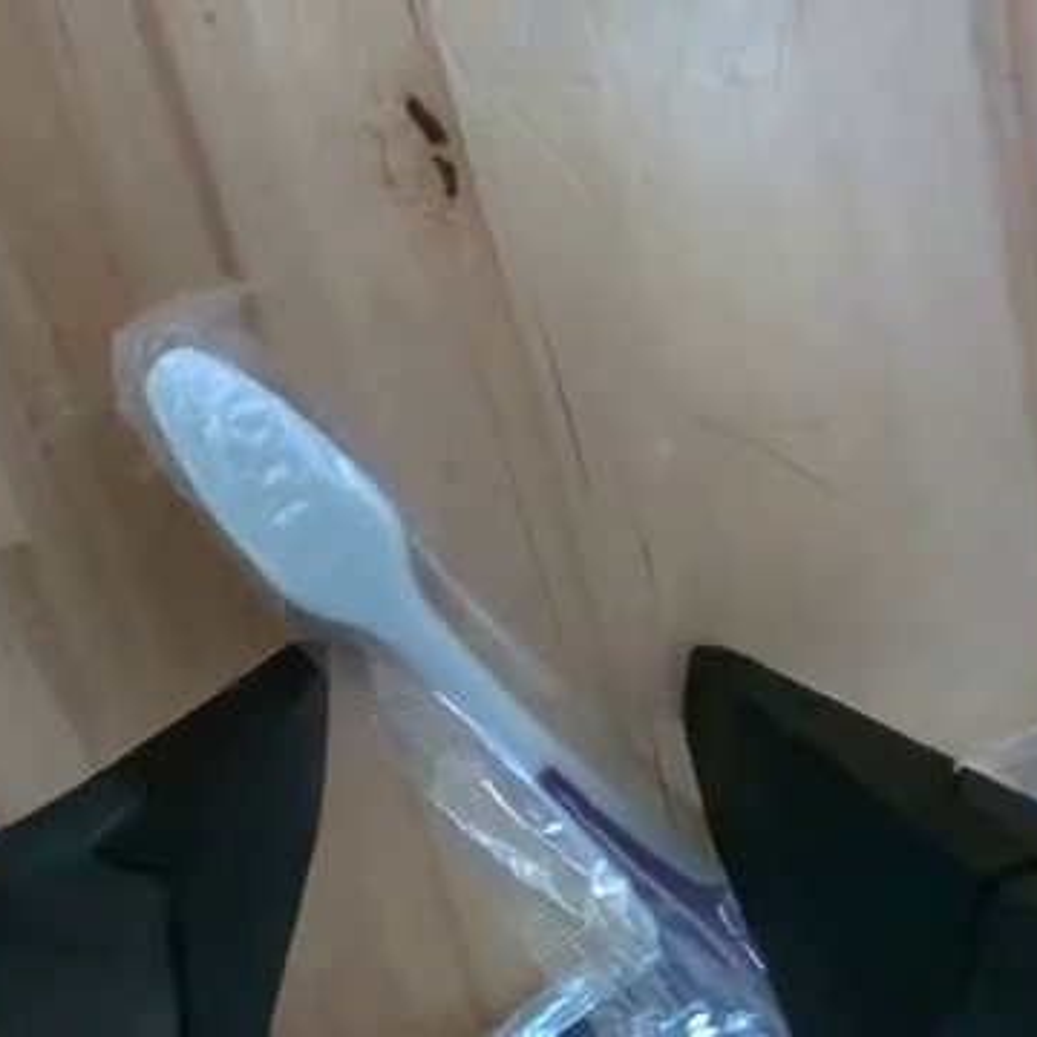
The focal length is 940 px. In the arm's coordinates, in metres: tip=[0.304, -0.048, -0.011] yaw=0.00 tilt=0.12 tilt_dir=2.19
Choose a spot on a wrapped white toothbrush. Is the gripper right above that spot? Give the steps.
Wrapped white toothbrush: at (338, 580)
Spot straight below the gripper: (513, 682)
Offset right in the image ~ -0.020 m
Offset up in the image ~ 0.014 m
Image right, in the arm's axes = (cos(yaw), sin(yaw)) = (cos(0.00), sin(0.00)) = (1.000, 0.000)
Image up, in the arm's axes = (-sin(yaw), cos(yaw)) = (0.000, 1.000)
Move = offset right * image right + offset up * image up = -0.020 * (1.000, 0.000) + 0.014 * (0.000, 1.000) = (-0.020, 0.014) m
Goal = tip + move = (0.304, -0.048) + (-0.020, 0.014) = (0.284, -0.034) m
Distance to move = sqrt((-0.020)**2 + 0.014**2) = 0.024 m
Lined up (within 0.02 m)? 0.024 >= 0.02, so no
